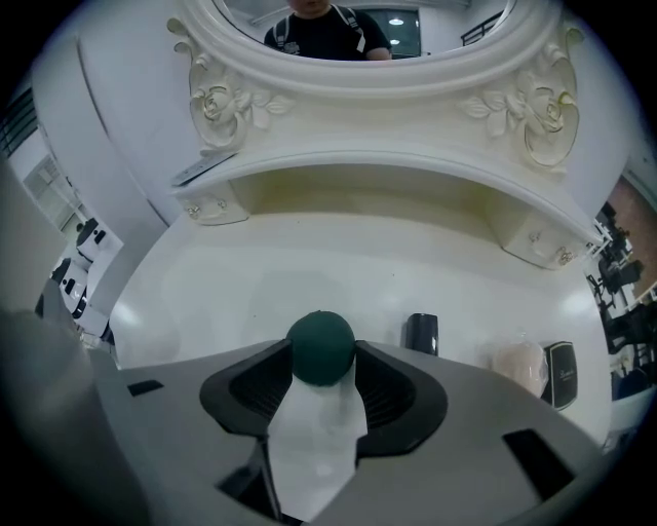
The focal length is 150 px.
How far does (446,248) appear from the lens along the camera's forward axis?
0.154 m

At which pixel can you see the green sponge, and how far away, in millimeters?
(320, 340), 103 millimeters

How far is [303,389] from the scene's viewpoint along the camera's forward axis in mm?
97

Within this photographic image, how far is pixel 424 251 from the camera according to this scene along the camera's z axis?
0.513 feet

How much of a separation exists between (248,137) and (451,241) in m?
0.356

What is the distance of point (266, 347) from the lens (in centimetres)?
8.3

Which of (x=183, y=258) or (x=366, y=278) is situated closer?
(x=366, y=278)

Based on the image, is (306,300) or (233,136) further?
(233,136)

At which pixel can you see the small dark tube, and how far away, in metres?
[421,334], 0.093 metres

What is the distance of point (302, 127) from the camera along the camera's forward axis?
0.192m

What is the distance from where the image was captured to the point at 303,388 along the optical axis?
97mm

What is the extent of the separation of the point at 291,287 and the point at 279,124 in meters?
0.252

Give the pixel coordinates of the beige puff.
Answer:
(517, 367)

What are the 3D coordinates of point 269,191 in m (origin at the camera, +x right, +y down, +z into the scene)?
(-0.105, -0.136, 0.265)

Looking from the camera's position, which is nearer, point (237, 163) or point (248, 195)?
point (237, 163)

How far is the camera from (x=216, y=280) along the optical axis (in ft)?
0.566

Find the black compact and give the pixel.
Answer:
(559, 371)

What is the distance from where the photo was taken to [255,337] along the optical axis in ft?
0.413

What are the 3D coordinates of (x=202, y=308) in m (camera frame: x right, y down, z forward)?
(-0.144, 0.052, 0.150)

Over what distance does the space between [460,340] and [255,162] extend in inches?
10.50

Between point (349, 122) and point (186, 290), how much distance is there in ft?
1.069
